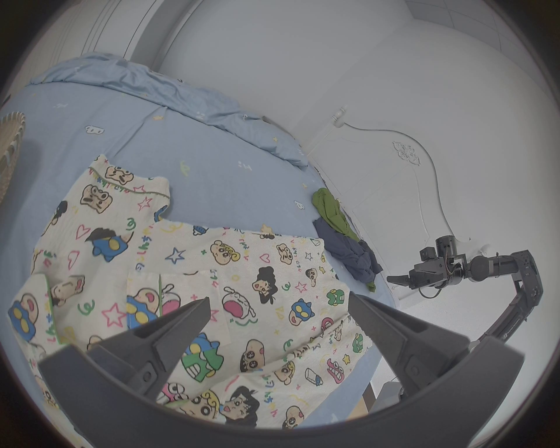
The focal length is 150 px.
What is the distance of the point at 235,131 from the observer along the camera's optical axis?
552 mm

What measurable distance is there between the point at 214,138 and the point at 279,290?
48.7 centimetres

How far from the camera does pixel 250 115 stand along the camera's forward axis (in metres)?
0.662

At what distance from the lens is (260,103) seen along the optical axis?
4.298 feet

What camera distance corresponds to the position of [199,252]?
203mm

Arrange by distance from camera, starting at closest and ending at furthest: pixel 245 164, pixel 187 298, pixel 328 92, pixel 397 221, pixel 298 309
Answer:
1. pixel 187 298
2. pixel 298 309
3. pixel 245 164
4. pixel 397 221
5. pixel 328 92

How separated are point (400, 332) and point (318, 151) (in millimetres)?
1392

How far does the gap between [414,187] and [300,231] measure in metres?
0.769

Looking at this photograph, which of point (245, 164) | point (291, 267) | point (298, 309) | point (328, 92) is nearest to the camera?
point (298, 309)

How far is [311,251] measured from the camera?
391 mm

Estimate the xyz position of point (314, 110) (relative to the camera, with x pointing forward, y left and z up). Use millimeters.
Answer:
(1425, -388, 1259)

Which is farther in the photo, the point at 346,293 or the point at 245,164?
the point at 245,164

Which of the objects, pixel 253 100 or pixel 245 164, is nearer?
pixel 245 164

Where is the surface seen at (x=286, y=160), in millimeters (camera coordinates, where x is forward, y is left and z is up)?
(782, -35, 345)

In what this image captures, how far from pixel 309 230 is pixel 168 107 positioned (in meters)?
0.648

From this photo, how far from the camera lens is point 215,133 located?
0.460 metres

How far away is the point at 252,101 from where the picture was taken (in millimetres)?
1269

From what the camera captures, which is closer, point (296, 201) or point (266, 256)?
point (266, 256)

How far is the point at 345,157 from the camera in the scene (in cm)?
102.1

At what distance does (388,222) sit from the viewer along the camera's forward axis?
2.496 ft

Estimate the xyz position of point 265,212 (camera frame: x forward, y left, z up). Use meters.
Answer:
(0.373, 0.036, 0.029)

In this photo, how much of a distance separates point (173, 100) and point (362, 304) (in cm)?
71.2

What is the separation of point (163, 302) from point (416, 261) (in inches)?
38.76
